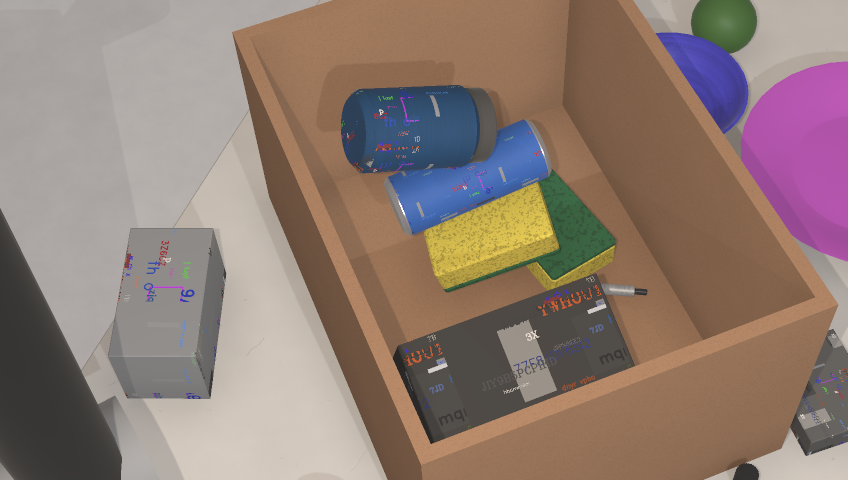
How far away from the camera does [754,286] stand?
1.022m

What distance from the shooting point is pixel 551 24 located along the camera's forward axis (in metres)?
1.211

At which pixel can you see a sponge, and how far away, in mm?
[492, 239], 1167 mm

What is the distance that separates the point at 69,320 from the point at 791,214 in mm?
1156

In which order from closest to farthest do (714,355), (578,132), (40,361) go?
(40,361)
(714,355)
(578,132)

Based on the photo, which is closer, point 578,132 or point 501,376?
point 501,376

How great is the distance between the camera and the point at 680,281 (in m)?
1.168

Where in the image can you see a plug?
(622, 290)

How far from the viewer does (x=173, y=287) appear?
1.131m

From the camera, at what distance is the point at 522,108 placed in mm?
1291

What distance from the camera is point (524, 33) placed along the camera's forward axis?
1.207 metres

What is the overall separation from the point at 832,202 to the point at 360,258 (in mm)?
422

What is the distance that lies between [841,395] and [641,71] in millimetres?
303

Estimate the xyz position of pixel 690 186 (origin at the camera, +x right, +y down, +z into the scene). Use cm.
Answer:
(20.6, -4.1, 107.5)

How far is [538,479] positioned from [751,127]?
456mm

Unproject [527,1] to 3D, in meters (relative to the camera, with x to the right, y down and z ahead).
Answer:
(0.088, -0.202, 1.175)

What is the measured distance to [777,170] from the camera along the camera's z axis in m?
1.251

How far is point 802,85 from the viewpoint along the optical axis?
1292 millimetres

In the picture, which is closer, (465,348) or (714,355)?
(714,355)
